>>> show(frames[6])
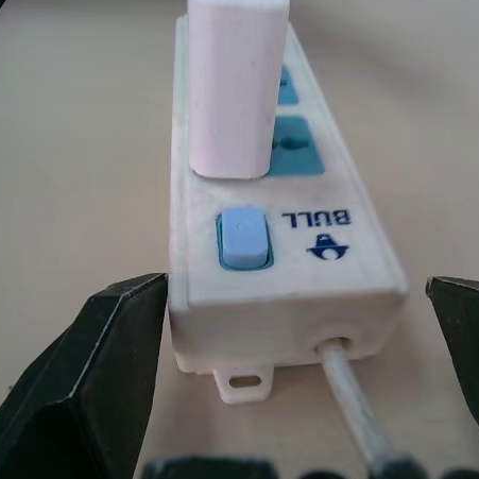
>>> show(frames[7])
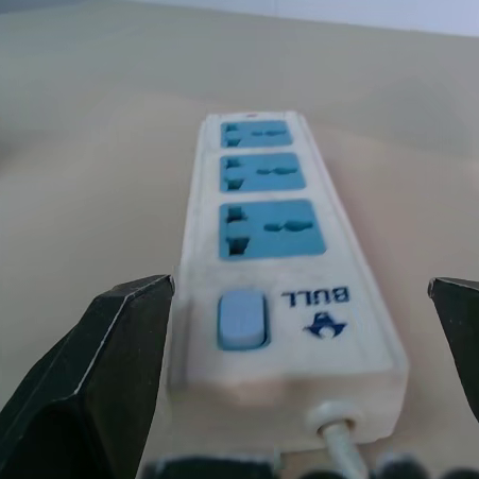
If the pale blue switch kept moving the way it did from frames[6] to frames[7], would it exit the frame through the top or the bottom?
The bottom
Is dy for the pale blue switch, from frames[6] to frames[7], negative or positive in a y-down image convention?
Positive
